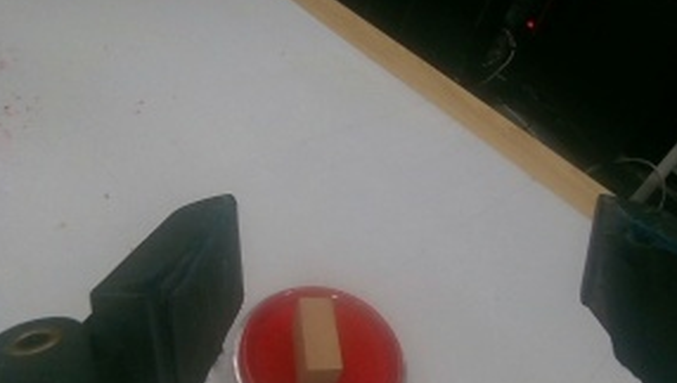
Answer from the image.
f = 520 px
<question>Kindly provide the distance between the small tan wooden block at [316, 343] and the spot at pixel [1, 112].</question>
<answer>0.249 meters</answer>
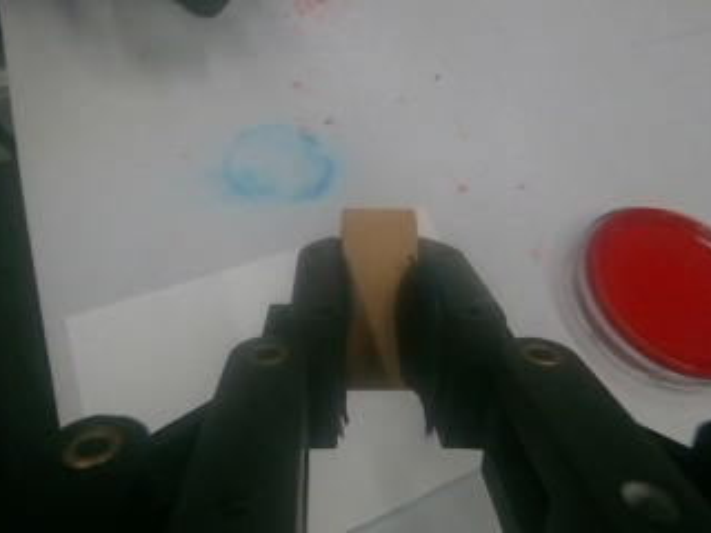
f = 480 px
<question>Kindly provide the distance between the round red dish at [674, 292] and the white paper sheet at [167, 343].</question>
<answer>0.199 meters</answer>
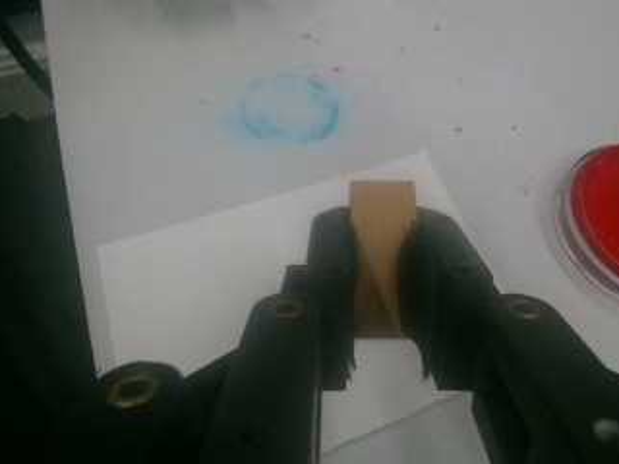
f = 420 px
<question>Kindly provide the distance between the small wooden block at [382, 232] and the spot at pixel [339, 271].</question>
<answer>0.024 meters</answer>
